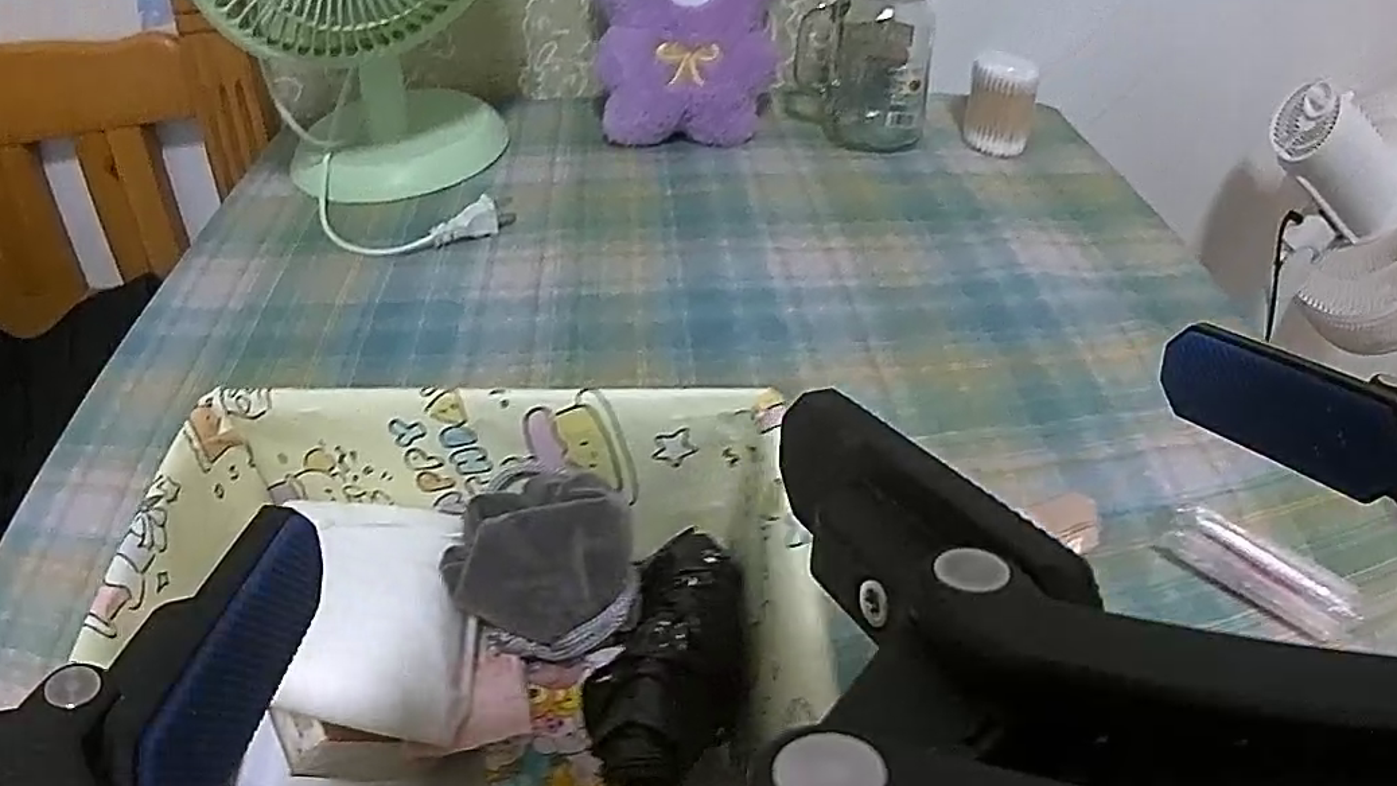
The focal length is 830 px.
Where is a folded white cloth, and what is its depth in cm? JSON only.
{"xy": [374, 614], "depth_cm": 21.3}
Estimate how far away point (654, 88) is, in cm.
60.0
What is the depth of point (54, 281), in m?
0.795
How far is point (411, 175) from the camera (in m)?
0.581
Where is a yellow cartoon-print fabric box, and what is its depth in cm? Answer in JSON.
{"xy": [479, 416], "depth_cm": 25.8}
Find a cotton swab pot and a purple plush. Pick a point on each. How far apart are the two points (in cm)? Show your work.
Cotton swab pot: pixel (1004, 106), depth: about 59.3 cm
Purple plush: pixel (684, 19), depth: about 58.0 cm
Difference across the image: about 26.1 cm
Depth difference = 59.3 - 58.0 = 1.3 cm
Straight-line distance = sqrt(difference across the image^2 + depth difference^2) = sqrt(26.1^2 + 1.3^2) = 26.1 cm
